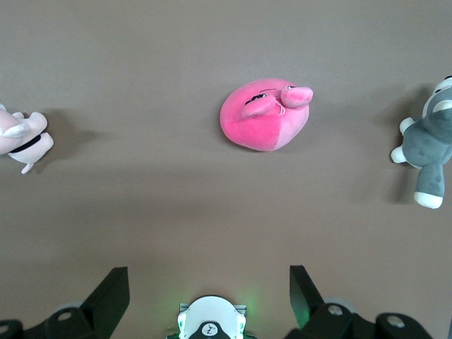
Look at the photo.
The true width of the pink toy at [264, 113] is 0.173 m.
The pink toy at [264, 113] is at a depth of 0.502 m.
